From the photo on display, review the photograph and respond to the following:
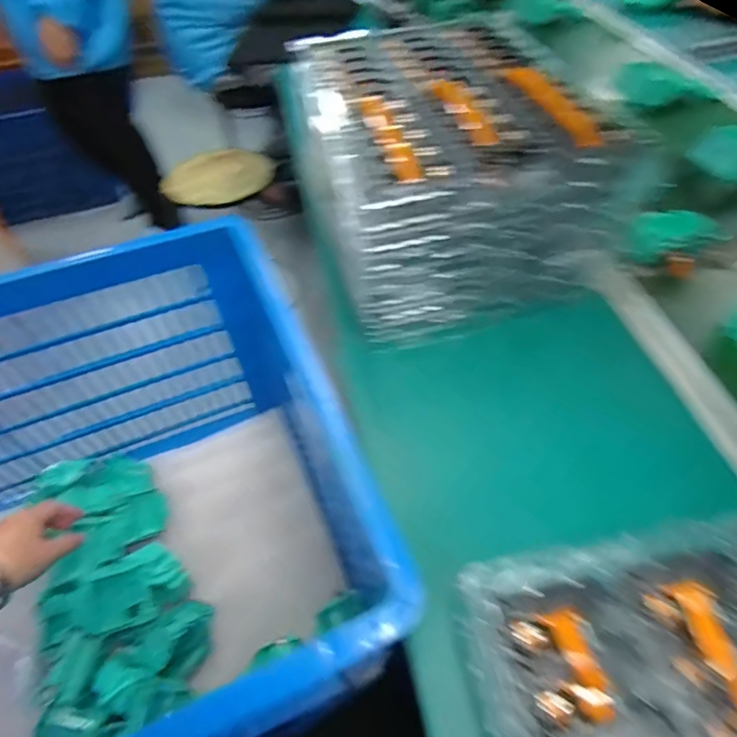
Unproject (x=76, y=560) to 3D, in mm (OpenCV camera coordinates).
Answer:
(-383, 252, 620)

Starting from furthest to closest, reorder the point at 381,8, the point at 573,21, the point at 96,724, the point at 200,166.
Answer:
the point at 200,166 > the point at 573,21 > the point at 381,8 > the point at 96,724

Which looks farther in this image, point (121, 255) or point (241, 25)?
point (241, 25)

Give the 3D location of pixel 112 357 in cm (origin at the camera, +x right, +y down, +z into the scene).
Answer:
(-33.8, -1.5, 62.4)

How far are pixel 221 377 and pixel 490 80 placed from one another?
537 mm

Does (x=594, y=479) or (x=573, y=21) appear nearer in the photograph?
(x=594, y=479)

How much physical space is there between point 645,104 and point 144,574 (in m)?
1.067

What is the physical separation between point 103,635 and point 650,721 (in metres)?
0.577

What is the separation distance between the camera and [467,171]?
0.409 m

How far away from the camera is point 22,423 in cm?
63.3

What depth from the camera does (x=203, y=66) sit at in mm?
1515

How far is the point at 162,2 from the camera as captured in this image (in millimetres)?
1400

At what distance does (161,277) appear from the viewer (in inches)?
22.38

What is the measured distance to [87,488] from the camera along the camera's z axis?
0.690 metres

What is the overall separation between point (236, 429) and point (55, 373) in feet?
0.952

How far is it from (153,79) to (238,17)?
1105 millimetres

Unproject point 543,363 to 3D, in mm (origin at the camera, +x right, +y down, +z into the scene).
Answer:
(204, -5, 553)

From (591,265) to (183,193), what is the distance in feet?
3.780

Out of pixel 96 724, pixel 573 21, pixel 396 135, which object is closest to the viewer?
pixel 396 135

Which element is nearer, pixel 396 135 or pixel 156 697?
pixel 396 135

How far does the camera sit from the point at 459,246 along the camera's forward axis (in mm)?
429

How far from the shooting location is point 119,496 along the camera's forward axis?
2.256ft

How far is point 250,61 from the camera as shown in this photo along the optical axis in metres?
1.459
